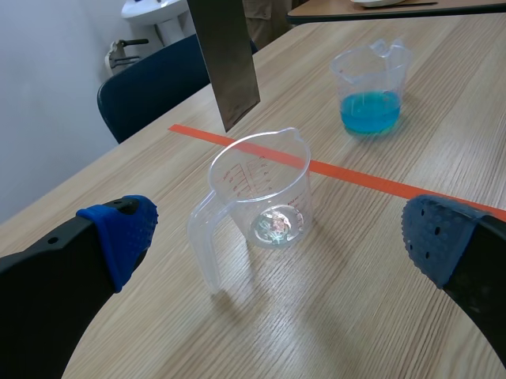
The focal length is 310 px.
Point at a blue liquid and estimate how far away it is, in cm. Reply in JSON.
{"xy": [368, 112], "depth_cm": 38.5}
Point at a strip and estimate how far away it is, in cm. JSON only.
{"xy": [390, 187], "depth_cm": 33.1}
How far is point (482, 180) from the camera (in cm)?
30.9
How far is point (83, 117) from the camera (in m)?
1.803
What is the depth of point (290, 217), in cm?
27.9
